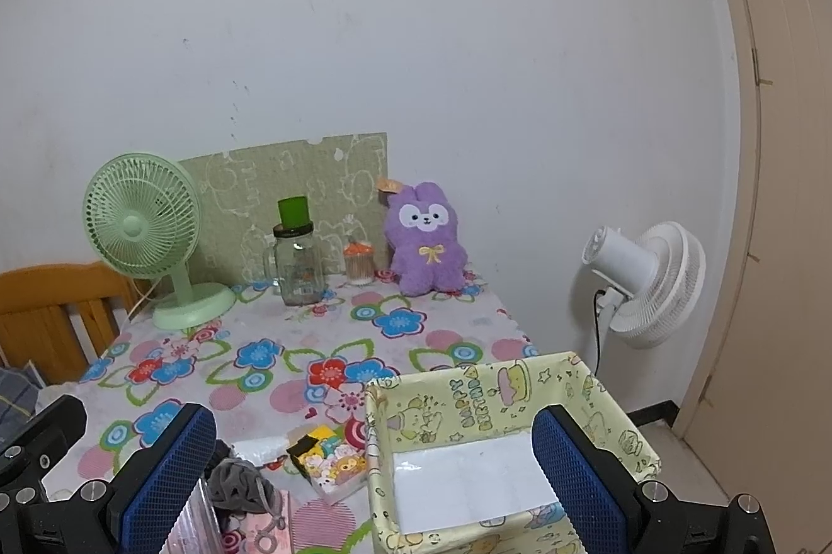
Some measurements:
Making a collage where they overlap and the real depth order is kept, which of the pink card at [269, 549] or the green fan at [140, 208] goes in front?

the pink card

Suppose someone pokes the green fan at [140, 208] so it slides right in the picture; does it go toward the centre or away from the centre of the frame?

toward the centre

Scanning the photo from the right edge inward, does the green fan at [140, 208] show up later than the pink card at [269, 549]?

yes

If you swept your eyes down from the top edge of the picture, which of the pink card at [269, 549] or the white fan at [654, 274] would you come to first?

the white fan

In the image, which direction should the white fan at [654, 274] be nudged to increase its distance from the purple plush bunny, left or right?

right

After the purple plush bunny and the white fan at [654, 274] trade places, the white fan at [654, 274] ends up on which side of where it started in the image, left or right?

left

